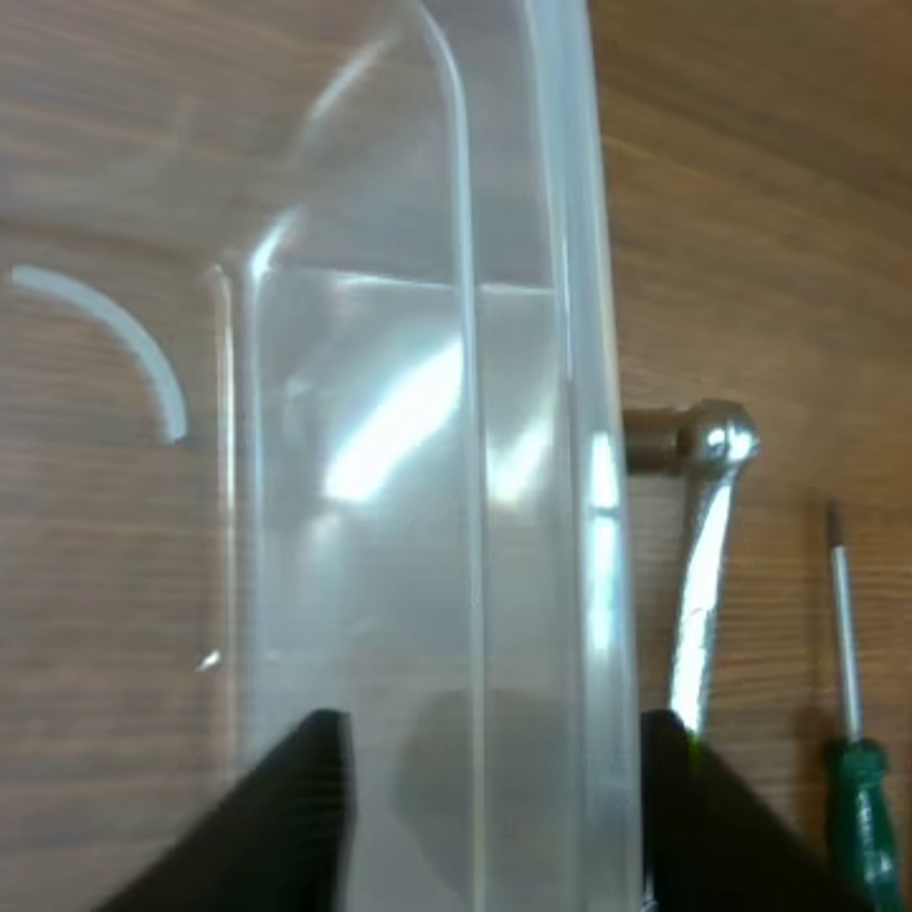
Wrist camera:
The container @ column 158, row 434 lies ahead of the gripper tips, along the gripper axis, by 6.7 centimetres.
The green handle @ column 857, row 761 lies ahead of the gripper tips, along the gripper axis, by 8.8 centimetres.
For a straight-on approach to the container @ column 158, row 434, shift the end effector 6.3 centimetres left and 1.0 centimetres up.
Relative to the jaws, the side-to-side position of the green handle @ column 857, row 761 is 9.5 centimetres right.
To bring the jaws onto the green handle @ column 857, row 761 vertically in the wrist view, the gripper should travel 9.5 centimetres down.
